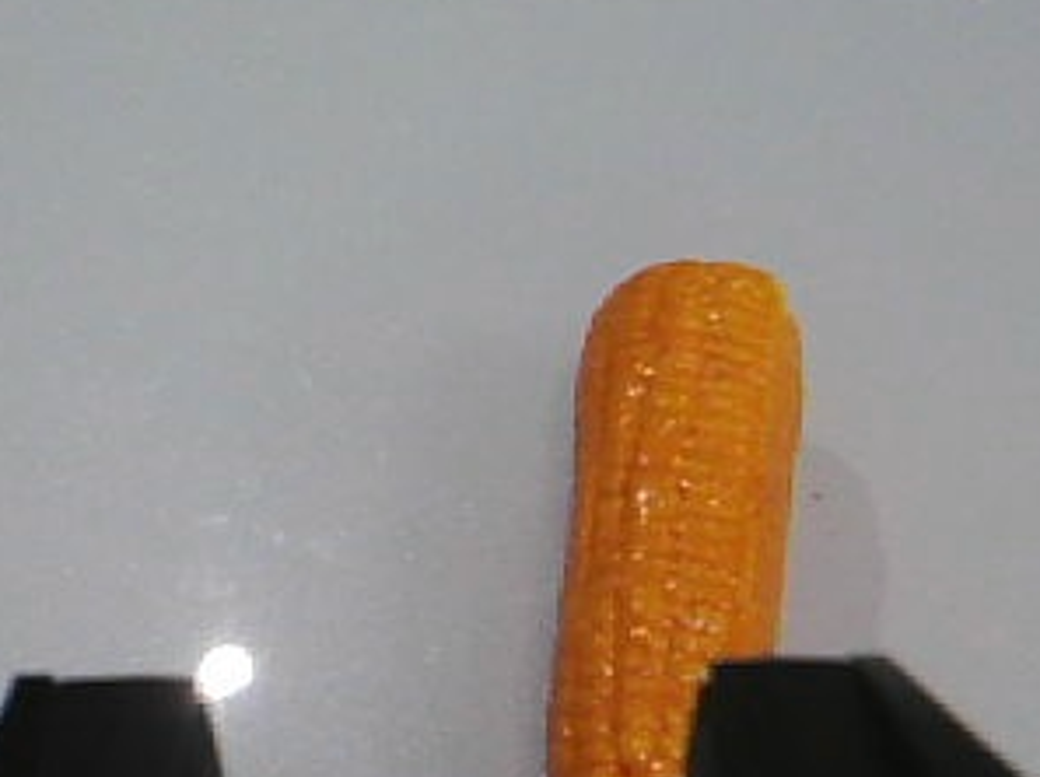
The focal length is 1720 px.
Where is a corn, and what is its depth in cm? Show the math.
Pixel: (670, 582)
Edge pixels: (560, 596), (784, 616)
Apparent size = √((784 - 560)² + (616 - 596)²) = 225 px
Actual size ≈ 4.0 cm
Depth = focal length × actual size / apparent size = 1720 × 4.0 / 225 = 30.6 cm
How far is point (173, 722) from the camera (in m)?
0.102
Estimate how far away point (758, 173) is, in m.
0.420
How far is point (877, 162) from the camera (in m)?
0.416
